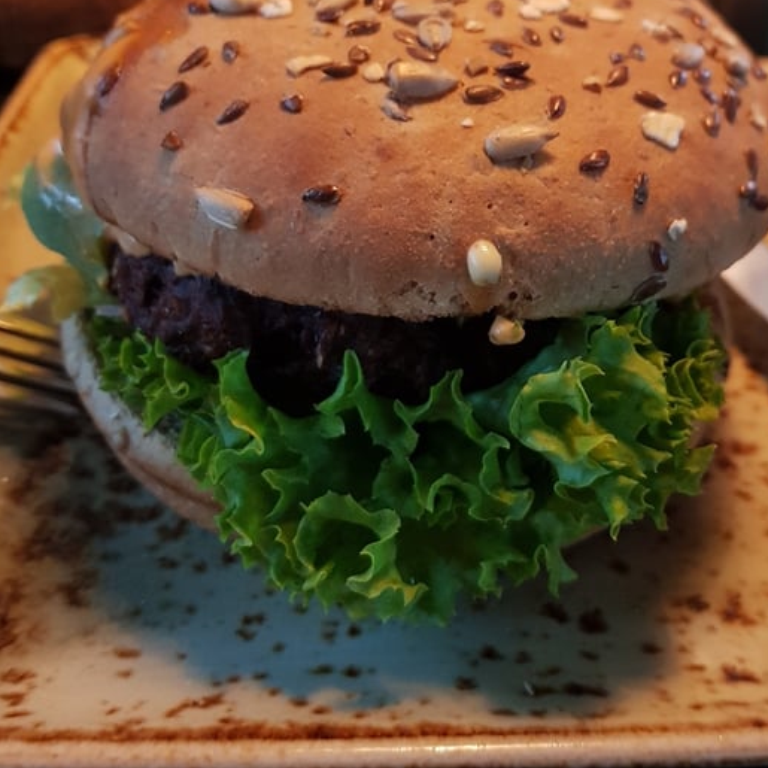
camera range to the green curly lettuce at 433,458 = 26 cm
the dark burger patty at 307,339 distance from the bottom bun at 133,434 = 3 cm
